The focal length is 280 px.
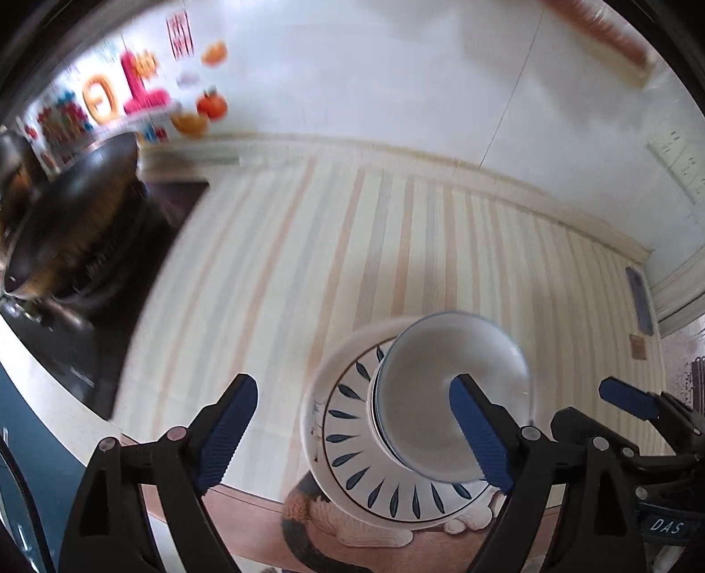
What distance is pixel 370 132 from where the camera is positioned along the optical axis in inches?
15.85

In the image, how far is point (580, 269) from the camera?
0.402 meters

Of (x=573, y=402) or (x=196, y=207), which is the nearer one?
(x=573, y=402)

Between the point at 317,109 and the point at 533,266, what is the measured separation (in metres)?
0.436

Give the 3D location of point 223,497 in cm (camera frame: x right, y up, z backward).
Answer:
(-14.4, -23.3, -21.4)

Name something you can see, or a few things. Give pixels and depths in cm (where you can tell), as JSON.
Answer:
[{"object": "striped bench", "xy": [350, 246], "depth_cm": 37.9}, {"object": "leaf-patterned plate", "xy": [350, 448]}, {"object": "stacked bowls", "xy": [440, 385], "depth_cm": 19.3}]

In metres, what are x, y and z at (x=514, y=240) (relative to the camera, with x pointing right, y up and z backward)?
(0.279, 0.082, -0.413)

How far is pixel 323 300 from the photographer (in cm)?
33.9

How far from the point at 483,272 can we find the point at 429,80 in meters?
0.295

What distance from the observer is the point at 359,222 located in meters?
0.401

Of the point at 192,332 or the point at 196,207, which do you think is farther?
the point at 196,207

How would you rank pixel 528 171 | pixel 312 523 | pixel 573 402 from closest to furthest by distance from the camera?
pixel 312 523 < pixel 573 402 < pixel 528 171

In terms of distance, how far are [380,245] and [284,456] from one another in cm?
29.8

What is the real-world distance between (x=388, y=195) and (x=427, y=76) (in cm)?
20.7

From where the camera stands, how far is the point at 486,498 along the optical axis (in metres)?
0.226

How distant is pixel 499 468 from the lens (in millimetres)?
63

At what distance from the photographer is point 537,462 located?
0.177ft

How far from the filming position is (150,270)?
336mm
